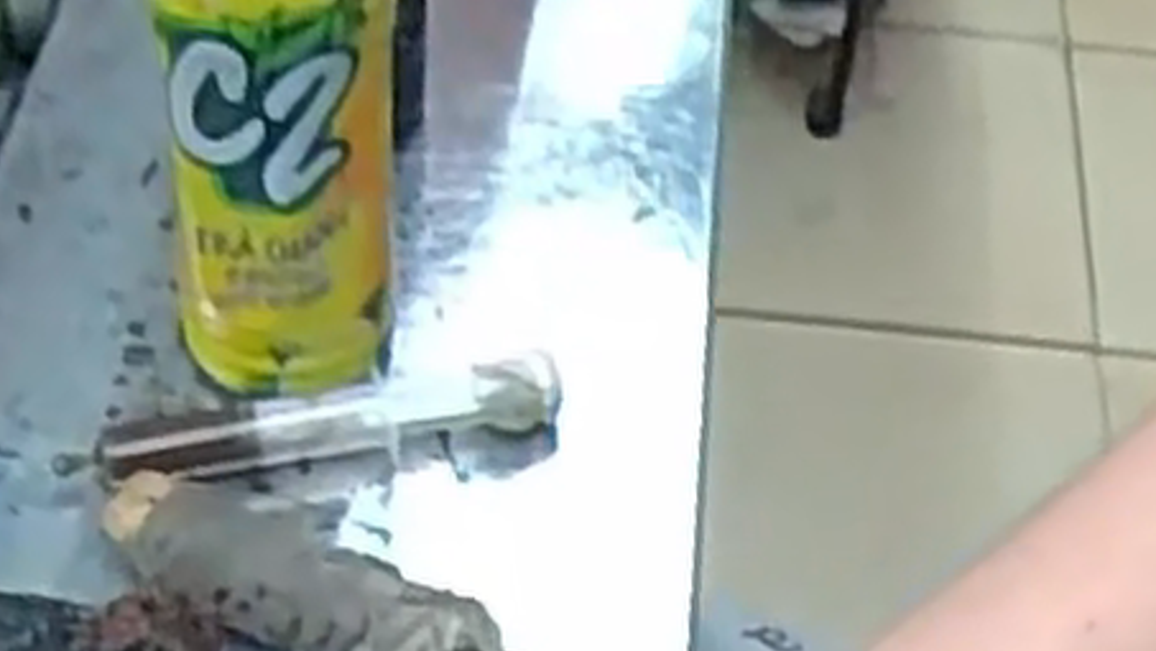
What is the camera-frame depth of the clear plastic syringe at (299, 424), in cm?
54.1
